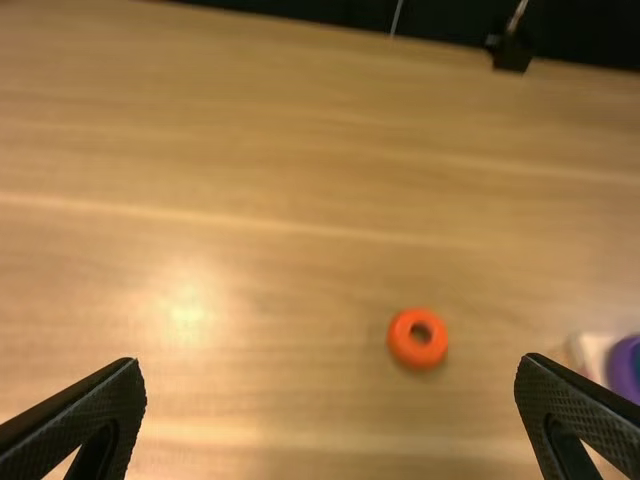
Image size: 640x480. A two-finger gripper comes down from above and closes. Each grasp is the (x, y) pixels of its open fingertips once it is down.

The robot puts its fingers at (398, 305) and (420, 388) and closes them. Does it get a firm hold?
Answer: Yes

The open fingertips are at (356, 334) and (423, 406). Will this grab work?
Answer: No

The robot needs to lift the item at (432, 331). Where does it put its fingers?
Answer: [[379, 312], [447, 376]]

